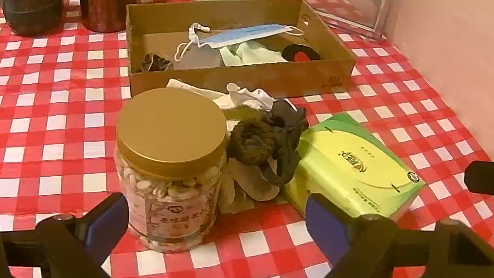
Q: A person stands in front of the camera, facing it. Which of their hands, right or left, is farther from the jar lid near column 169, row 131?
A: left
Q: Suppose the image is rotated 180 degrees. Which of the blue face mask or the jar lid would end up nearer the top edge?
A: the jar lid
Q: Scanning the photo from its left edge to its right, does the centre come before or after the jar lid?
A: after
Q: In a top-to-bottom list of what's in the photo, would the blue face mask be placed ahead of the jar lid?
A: yes
